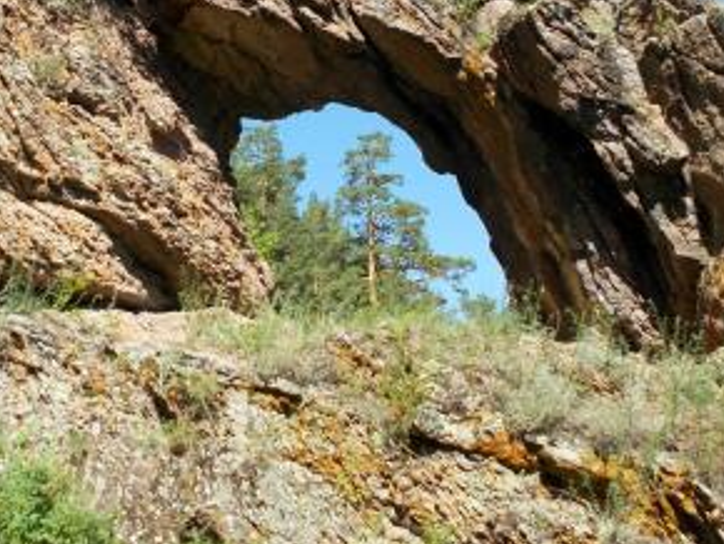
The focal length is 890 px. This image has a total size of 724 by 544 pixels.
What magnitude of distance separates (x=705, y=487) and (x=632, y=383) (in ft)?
4.61

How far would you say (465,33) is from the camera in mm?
12543

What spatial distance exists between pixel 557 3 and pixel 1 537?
987 centimetres

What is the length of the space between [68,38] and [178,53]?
1.98 metres

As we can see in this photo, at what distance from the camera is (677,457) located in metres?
8.04

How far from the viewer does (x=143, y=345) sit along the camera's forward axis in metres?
7.98

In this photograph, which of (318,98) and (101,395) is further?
(318,98)

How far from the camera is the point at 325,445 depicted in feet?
25.1

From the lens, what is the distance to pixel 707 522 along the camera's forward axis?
7808 millimetres

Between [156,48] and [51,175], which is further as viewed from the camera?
[156,48]

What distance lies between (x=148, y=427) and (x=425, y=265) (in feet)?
69.8

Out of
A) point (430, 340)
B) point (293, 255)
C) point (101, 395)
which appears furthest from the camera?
point (293, 255)

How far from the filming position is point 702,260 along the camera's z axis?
11806 millimetres

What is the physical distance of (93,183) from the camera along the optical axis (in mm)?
9458

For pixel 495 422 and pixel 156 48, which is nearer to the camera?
pixel 495 422

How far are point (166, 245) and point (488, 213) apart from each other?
5509 millimetres

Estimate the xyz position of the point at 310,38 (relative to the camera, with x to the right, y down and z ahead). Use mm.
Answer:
(-704, -3205, 11830)

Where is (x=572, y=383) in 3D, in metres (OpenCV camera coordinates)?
(1.94, 0.98, 8.76)

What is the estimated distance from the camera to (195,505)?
696cm

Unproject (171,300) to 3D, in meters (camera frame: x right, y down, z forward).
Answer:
(-2.23, 0.31, 10.35)

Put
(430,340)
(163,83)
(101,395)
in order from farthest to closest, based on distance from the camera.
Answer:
1. (163,83)
2. (430,340)
3. (101,395)

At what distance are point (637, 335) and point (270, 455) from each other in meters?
6.53

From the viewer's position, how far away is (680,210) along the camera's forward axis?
12.1 metres
